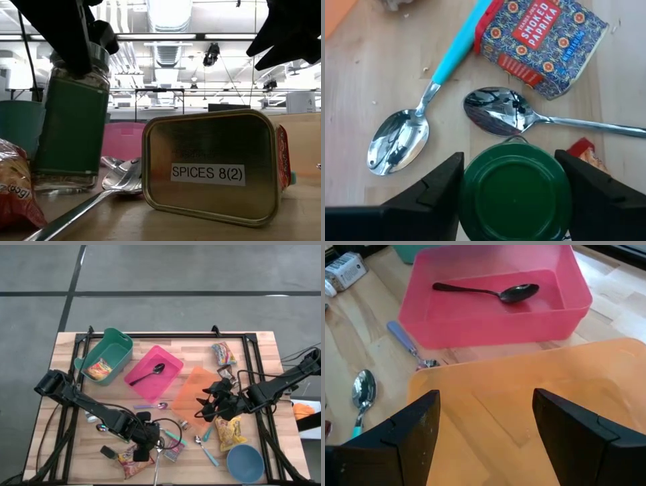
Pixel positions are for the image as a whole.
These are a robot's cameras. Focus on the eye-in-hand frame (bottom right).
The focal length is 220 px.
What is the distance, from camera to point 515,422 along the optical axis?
27.0 cm

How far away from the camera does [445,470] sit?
0.811 ft

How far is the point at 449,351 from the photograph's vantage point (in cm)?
33.7

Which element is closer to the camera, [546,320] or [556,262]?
[546,320]

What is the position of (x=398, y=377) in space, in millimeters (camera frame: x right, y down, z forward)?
(-132, 18, 322)

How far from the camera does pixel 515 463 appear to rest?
0.806ft

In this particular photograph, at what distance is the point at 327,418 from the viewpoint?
29.6 cm

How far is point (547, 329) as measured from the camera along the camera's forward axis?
0.30 m

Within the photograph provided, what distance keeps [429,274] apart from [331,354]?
0.747ft

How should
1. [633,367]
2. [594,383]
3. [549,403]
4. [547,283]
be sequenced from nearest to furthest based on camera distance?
[549,403] → [633,367] → [594,383] → [547,283]

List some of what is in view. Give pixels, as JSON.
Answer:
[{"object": "orange plastic tray", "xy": [578, 399]}]

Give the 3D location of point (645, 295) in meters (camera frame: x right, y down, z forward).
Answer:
(0.250, -0.111, 0.357)

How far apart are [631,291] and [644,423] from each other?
224 mm

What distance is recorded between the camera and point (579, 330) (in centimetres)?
33.2

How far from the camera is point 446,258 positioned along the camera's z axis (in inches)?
15.96

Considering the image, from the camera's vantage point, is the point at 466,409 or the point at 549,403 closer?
the point at 549,403

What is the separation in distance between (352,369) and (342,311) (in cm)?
15.9

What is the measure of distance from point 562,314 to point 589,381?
93 millimetres
